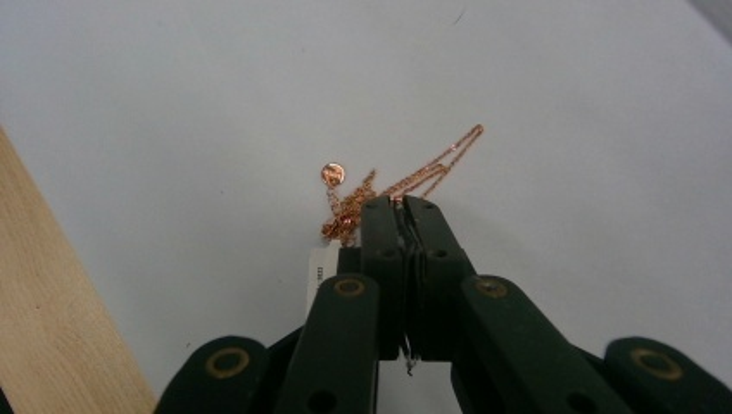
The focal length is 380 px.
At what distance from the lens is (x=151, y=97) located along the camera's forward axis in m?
0.123

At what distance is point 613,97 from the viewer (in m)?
0.120

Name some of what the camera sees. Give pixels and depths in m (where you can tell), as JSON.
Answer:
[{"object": "thin copper-coloured chain", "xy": [406, 183]}, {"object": "small round charm", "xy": [334, 175], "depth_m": 0.118}, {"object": "little white tag", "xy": [318, 275]}]

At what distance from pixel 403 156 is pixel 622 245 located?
7.2 cm

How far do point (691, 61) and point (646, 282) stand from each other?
0.074 metres

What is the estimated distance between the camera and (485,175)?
0.385 feet

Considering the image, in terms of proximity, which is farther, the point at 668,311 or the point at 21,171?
the point at 21,171

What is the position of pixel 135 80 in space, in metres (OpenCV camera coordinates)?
(-0.076, -0.042, 0.124)

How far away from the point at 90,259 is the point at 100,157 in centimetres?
3.3

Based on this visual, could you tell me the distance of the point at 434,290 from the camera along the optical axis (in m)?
0.076

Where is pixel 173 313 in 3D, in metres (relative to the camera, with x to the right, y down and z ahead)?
(-0.058, 0.032, 0.113)

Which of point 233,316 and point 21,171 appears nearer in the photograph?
point 233,316

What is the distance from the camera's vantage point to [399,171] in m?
0.118

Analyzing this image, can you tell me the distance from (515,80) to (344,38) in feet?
0.189

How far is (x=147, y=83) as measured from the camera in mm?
123

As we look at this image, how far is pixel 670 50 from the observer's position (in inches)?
4.79

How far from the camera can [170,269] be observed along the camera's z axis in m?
0.115
